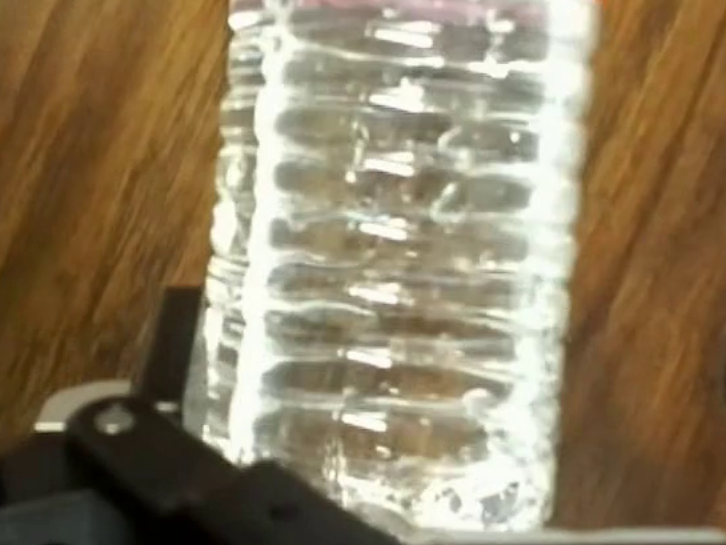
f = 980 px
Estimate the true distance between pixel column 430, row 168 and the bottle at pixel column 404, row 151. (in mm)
5 mm
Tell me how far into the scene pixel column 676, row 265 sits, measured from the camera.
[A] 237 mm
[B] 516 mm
A
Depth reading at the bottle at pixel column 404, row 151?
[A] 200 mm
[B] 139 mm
B
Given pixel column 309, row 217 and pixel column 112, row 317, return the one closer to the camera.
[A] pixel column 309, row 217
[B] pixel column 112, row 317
A
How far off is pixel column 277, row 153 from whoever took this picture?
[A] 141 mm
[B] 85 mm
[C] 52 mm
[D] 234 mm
A
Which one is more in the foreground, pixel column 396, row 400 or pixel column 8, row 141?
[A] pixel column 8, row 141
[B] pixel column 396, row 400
B
